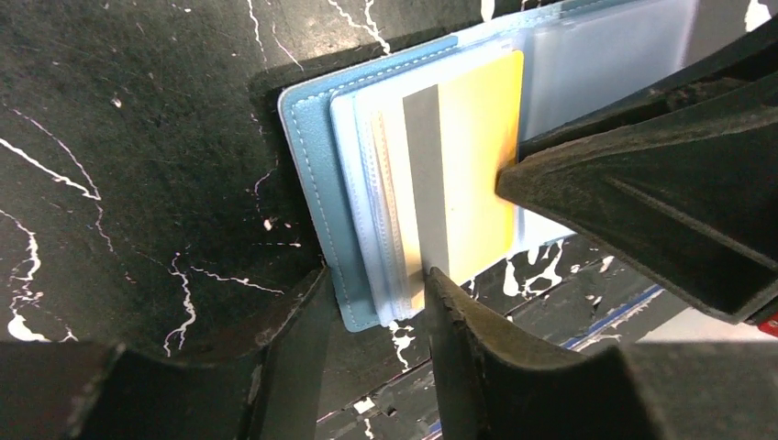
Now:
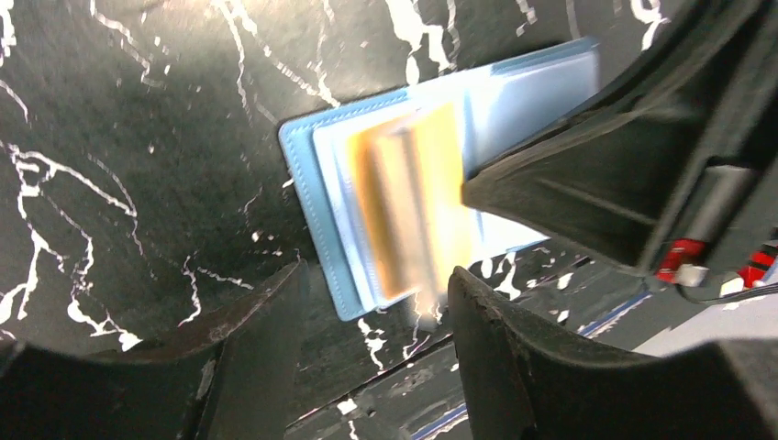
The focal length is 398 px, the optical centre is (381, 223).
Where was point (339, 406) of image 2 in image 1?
[356, 406]
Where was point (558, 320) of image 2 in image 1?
[591, 305]
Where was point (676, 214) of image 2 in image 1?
out of view
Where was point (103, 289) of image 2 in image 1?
[58, 298]
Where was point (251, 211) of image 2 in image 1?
[264, 191]
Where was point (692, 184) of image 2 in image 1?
out of view
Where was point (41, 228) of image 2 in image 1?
out of view
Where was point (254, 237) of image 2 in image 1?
[267, 226]
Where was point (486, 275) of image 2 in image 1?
[532, 262]
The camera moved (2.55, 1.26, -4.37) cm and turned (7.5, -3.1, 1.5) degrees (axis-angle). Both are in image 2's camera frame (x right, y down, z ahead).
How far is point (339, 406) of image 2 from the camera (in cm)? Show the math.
Match in image 1: (356, 406)
Lens distortion: small
With the camera's turn undone = (356, 406) rotated by (-7.5, 3.1, -1.5) degrees = (382, 474)
Shift in y = 474 - 406 = 68 px
Pixels from centre = 474 - 223 = 251 px
Depth = (focal length * move down - pixels from centre * move ahead) / shift = (398 * 1.26 - 251 * (-4.37)) / 68 = (501.48 - (-1096.87)) / 68 = 1598.35 / 68 = 23.5 cm
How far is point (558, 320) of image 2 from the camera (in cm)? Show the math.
Match in image 1: (591, 305)
Lens distortion: small
With the camera's turn undone = (591, 305) rotated by (-7.5, 3.1, -1.5) degrees = (631, 358)
Shift in x = 631 - 558 = 73 px
Pixels from centre = 631 - 381 = 250 px
Depth = (focal length * move right - pixels from centre * move ahead) / shift = (398 * 2.55 - 250 * (-4.37)) / 73 = (1014.9 - (-1092.5)) / 73 = 2107.4 / 73 = 28.9 cm
